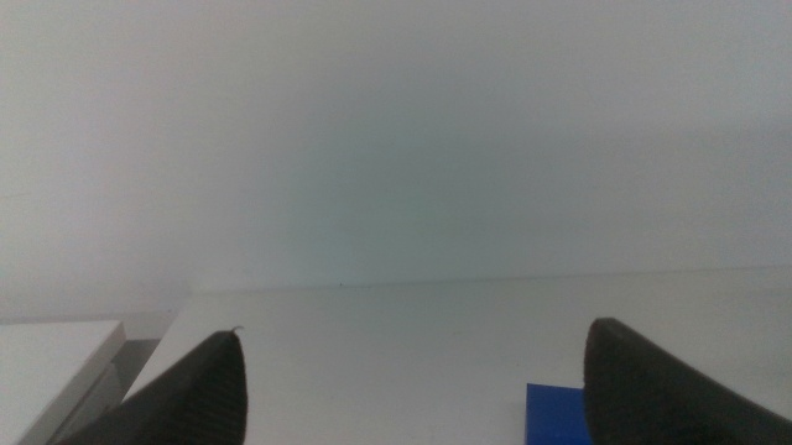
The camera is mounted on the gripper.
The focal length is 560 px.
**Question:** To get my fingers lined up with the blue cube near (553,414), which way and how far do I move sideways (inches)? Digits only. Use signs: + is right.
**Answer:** +3.8

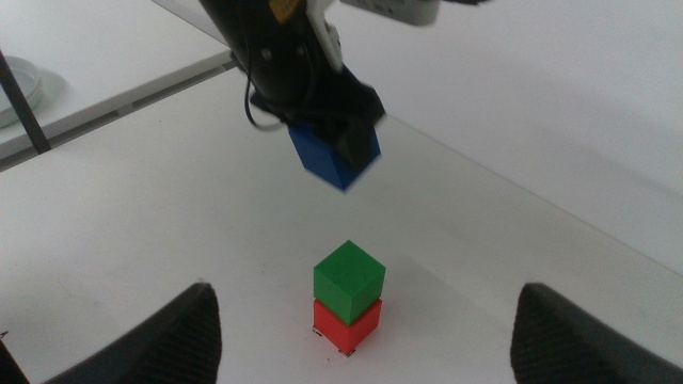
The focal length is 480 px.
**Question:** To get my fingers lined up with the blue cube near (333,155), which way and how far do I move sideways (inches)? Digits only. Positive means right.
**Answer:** -0.5

